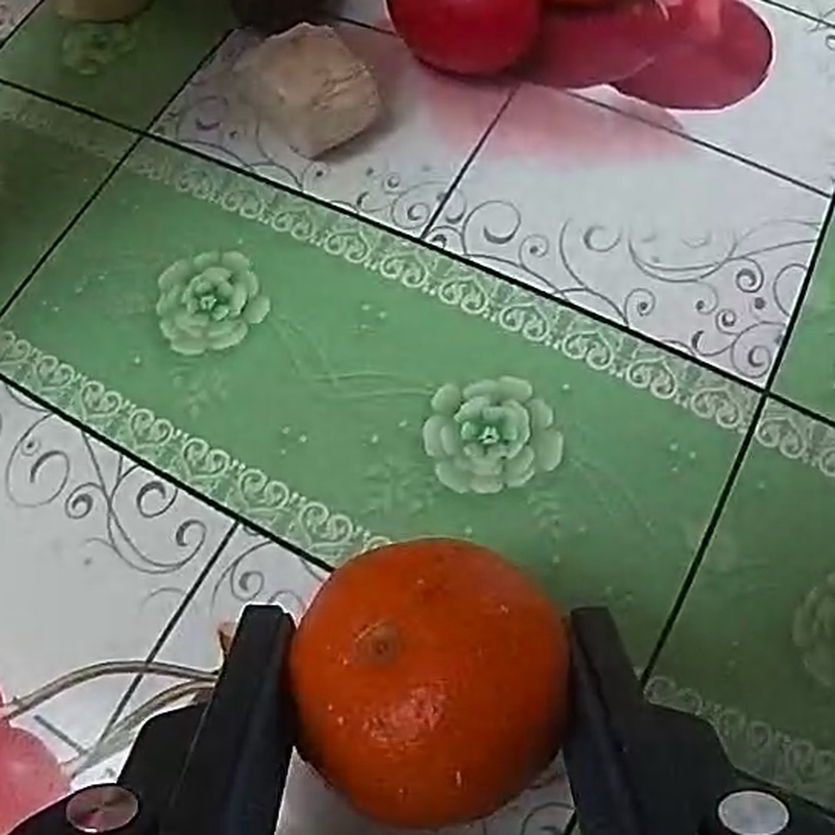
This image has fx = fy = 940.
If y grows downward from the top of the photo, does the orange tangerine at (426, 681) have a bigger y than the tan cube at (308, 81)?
yes

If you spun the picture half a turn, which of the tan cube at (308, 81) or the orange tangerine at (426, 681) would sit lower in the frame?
the tan cube

